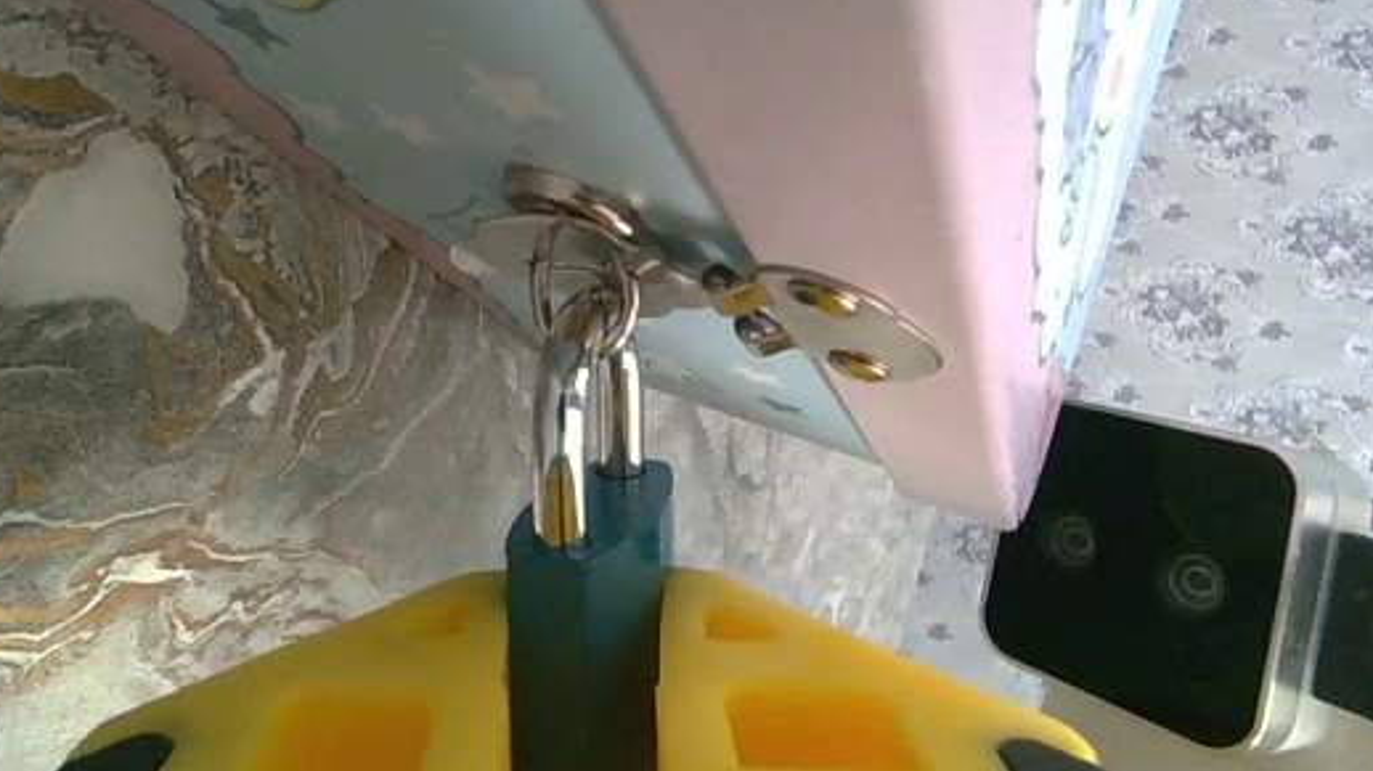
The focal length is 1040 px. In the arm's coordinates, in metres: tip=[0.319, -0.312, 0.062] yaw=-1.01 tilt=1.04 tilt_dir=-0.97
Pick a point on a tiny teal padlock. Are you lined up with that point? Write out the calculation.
Tiny teal padlock: at (581, 666)
Going straight down, the gripper lands at: (217, 475)
Error right in the image ~ -0.010 m (measured parallel to the ground, though from here the point appears right of the landing spot)
Error up in the image ~ 0.009 m (measured parallel to the ground, though from here the point appears below the landing spot)
Image right, in the arm's axes = (cos(yaw), sin(yaw)) = (cos(-1.01), sin(-1.01)) = (0.532, -0.847)
Image up, in the arm's axes = (-sin(yaw), cos(yaw)) = (0.847, 0.532)
Move = error right * image right + error up * image up = -0.010 * (0.532, -0.847) + 0.009 * (0.847, 0.532) = (0.002, 0.013) m
New position = tip + move = (0.319, -0.312) + (0.002, 0.013) = (0.321, -0.299) m
Distance to move = sqrt(0.002**2 + 0.013**2) = 0.013 m
Lined up (within 0.02 m)? 0.013 < 0.02, so yes
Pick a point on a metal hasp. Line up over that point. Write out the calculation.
Metal hasp: at (769, 298)
Going straight down, the gripper lands at: (217, 475)
Error right in the image ~ 0.008 m
Error up in the image ~ 0.034 m
Image right, in the arm's axes = (cos(yaw), sin(yaw)) = (cos(-1.01), sin(-1.01)) = (0.532, -0.847)
Image up, in the arm's axes = (-sin(yaw), cos(yaw)) = (0.847, 0.532)
Move = error right * image right + error up * image up = 0.008 * (0.532, -0.847) + 0.034 * (0.847, 0.532) = (0.033, 0.011) m
New position = tip + move = (0.319, -0.312) + (0.033, 0.011) = (0.352, -0.301) m
Distance to move = sqrt(0.033**2 + 0.011**2) = 0.035 m
Lined up already (within 0.02 m)? 0.035 >= 0.02, so no
